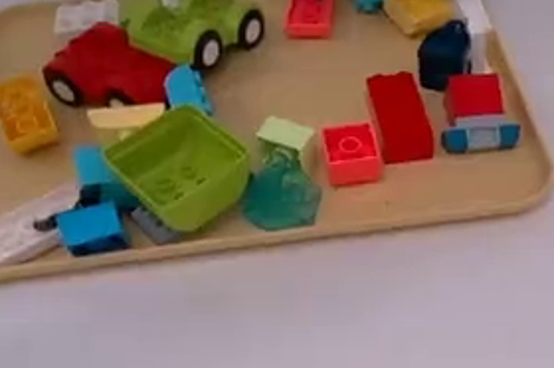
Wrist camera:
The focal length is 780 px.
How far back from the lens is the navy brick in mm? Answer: 515 millimeters
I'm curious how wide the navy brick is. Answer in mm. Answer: 34 millimeters
